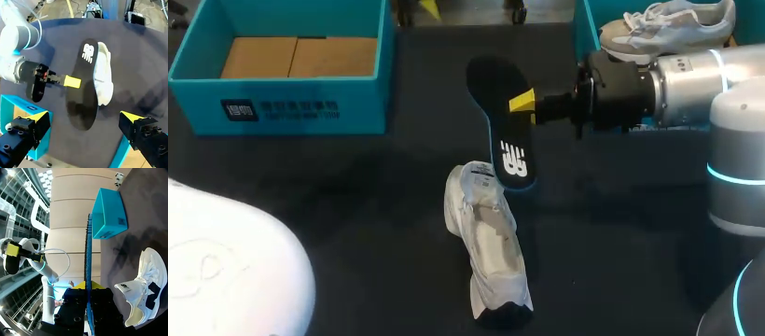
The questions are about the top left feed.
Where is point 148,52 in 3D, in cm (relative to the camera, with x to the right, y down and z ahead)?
(37.2, -17.2, 45.0)

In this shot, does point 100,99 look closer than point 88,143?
Yes

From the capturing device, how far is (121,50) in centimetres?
48.7

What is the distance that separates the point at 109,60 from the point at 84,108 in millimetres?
259

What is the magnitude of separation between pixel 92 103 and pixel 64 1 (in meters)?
2.39

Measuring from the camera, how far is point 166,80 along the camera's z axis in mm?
410

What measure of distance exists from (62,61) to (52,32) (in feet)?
0.85

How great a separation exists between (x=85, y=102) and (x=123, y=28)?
1.691 ft

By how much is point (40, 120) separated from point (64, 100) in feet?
1.47

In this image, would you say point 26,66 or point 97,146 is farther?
point 97,146

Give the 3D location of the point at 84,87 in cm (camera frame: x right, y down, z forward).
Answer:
(0.1, 1.0, 25.0)

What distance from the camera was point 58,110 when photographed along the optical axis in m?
0.53

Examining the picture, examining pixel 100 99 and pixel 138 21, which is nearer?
pixel 100 99

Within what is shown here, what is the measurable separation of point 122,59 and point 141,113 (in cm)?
30.7

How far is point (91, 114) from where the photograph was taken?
0.24m

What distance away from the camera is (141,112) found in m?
0.43

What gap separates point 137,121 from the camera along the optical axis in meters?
0.07

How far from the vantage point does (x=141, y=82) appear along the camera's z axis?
44.8 cm

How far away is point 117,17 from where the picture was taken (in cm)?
76.7

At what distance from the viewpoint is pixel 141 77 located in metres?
0.45

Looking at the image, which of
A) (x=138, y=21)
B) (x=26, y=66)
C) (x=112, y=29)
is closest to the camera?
(x=26, y=66)

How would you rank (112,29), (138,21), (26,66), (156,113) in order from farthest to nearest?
(138,21) → (112,29) → (156,113) → (26,66)

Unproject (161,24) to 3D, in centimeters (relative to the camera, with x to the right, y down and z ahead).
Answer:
(142.2, -104.9, 110.7)
